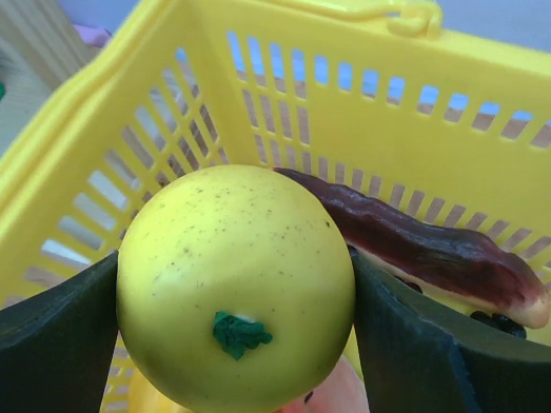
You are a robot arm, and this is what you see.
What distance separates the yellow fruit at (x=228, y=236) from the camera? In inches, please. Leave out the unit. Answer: 4.3
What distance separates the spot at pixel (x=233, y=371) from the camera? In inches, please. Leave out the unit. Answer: 4.2
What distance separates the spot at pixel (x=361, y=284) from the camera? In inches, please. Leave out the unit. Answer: 5.2
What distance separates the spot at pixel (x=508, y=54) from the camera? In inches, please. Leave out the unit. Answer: 8.0
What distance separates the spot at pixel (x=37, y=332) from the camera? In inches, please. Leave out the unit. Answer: 3.3
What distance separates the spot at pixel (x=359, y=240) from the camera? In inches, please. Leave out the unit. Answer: 13.8
